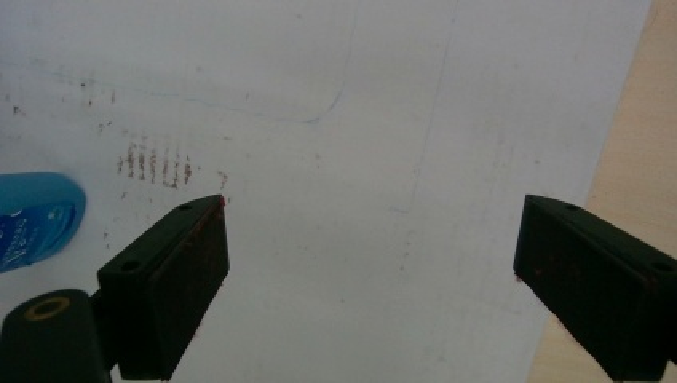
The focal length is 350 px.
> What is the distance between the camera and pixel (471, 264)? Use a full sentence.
The range from the camera to pixel (471, 264) is 0.259 m.
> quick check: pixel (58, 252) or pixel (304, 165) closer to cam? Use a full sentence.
Of pixel (304, 165) and pixel (58, 252), the one nearer the lens is pixel (304, 165).
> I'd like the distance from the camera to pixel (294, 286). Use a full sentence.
From the lens, pixel (294, 286) is about 0.286 m away.
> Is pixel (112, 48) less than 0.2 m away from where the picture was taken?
no
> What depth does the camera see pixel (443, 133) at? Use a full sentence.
From where the picture was taken, pixel (443, 133) is about 0.250 m away.
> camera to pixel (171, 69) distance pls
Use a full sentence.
Along the camera's viewing axis, pixel (171, 69) is 0.278 m out.
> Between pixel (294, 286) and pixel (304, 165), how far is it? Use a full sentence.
A straight line from pixel (304, 165) to pixel (294, 286) would be 0.100 m long.
